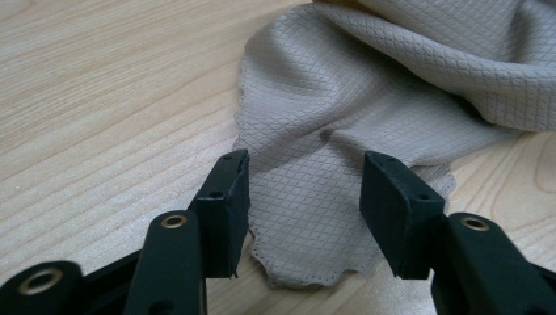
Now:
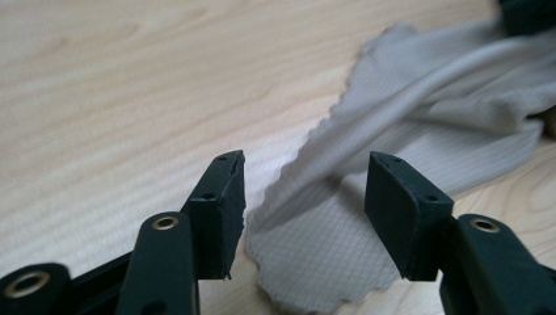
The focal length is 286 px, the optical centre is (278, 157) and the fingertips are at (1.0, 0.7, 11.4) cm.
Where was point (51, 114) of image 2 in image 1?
[22, 83]
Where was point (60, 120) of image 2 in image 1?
[32, 89]
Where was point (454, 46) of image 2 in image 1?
out of view
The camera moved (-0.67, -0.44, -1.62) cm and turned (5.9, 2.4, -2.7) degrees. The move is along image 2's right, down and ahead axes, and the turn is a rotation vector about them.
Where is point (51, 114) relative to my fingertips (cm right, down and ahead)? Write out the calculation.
Same point in image 1: (22, 83)
Lens distortion: small
With the camera's turn undone = (22, 83) rotated by (-5.9, -2.4, 2.7) degrees = (9, 99)
Shift in x = 9 - 51 = -42 px
Pixels from centre = 9 - 278 = -269 px
Depth = (focal length × move right - pixels from centre × move ahead) / shift = (286 × (-0.67) - (-269) × (-1.62)) / (-42) = (-191.62 - 435.78) / (-42) = -627.4 / (-42) = 14.9 cm
Right of the camera = (x - centre x) × depth / focal length = (51 - 278) × 14.9 / 286 = -11.8 cm
Down from the camera = (y - centre y) × depth / focal length = (114 - 157) × 14.9 / 286 = -2.2 cm
From the fingertips = (right, down, depth) - fingertips = (-11.8, -2.2, 14.9) - (1.0, 0.7, 11.4) = (-12.8, -2.9, 3.5) cm
Between the fingers? no
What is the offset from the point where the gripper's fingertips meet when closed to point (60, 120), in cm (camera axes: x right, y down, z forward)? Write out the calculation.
Same point in image 1: (32, 89)
Lens distortion: small
With the camera's turn undone = (32, 89) rotated by (-5.9, -2.4, 2.7) degrees = (19, 106)
Shift in x = 19 - 60 = -41 px
Pixels from centre = 19 - 278 = -259 px
Depth = (focal length × move right - pixels from centre × move ahead) / shift = (286 × (-0.67) - (-259) × (-1.62)) / (-41) = (-191.62 - 419.58) / (-41) = -611.2 / (-41) = 14.9 cm
Right of the camera ≈ -11.5 cm
Down from the camera ≈ -2.0 cm
From the fingertips = (right, down, depth) - fingertips = (-11.5, -2.0, 14.9) - (1.0, 0.7, 11.4) = (-12.5, -2.7, 3.5) cm
Between the fingers? no
